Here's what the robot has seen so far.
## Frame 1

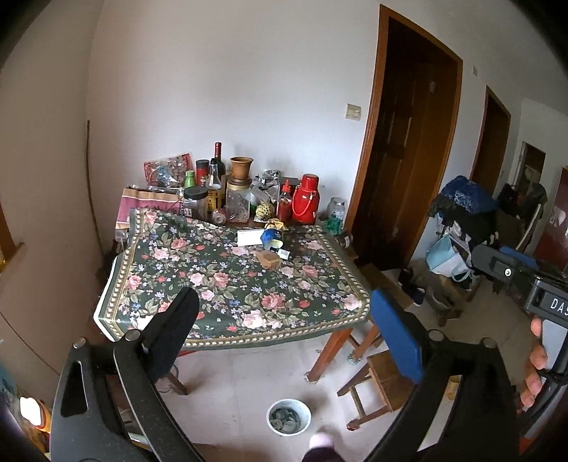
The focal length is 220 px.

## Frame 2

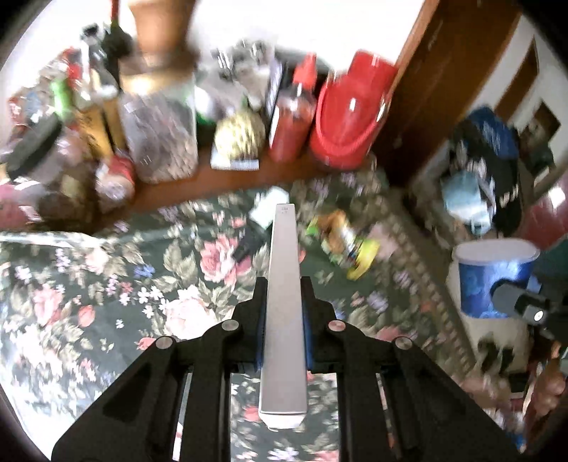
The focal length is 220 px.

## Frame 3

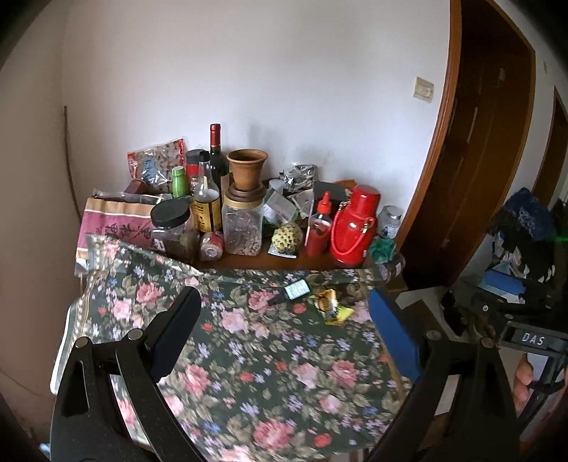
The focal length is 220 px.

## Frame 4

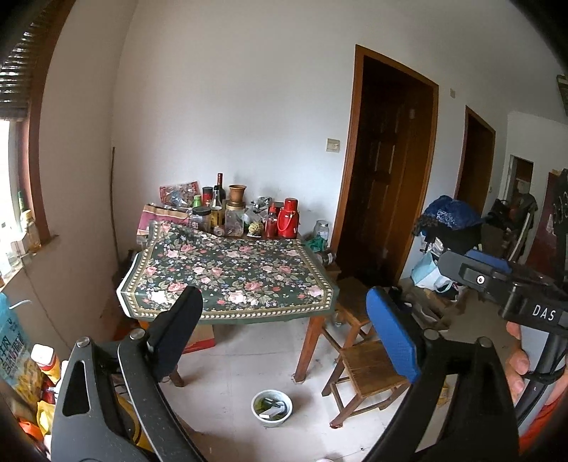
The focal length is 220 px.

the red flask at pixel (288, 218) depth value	101.5 centimeters.
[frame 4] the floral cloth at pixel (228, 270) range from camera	75.2 centimeters.
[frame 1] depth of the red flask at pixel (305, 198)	80.0 centimeters.
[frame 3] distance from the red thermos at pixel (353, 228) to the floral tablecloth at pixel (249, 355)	32.9 centimeters.
